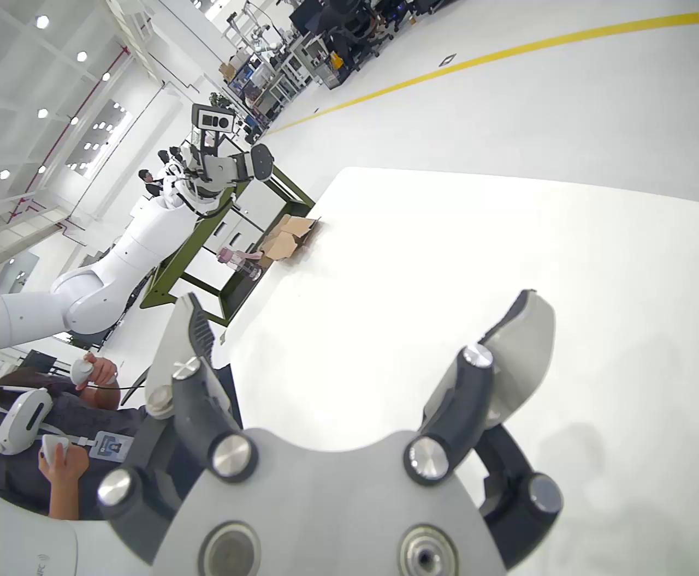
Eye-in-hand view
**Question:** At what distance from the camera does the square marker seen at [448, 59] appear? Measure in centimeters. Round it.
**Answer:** ~198 cm.

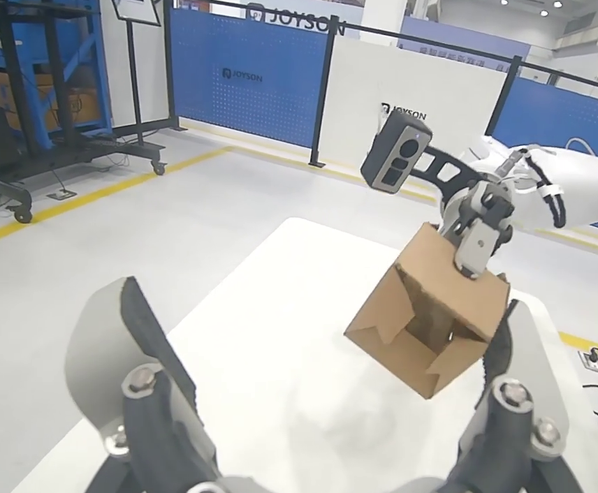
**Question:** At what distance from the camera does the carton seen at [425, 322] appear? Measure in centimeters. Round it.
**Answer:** ~22 cm.

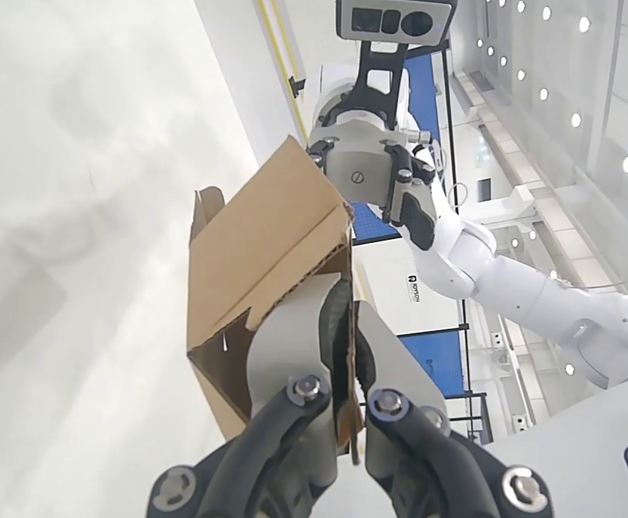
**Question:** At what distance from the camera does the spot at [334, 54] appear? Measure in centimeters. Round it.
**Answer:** ~282 cm.

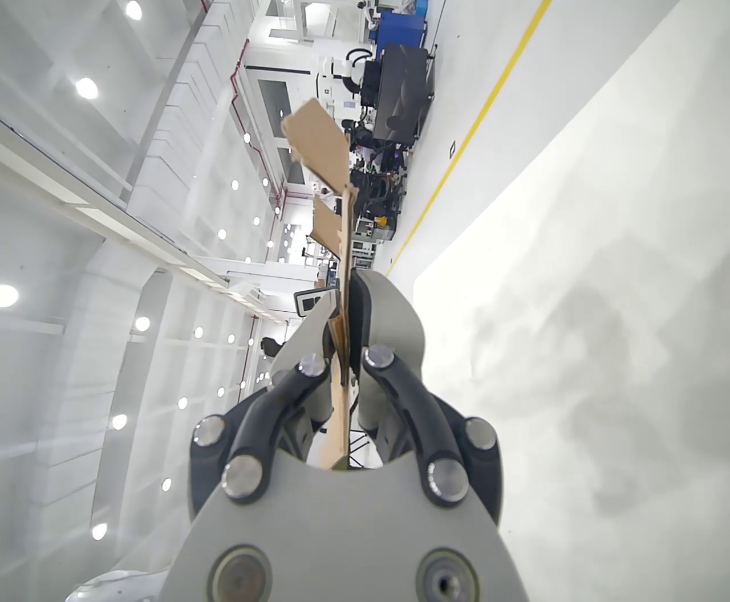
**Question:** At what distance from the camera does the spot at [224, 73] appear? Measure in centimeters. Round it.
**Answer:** ~466 cm.

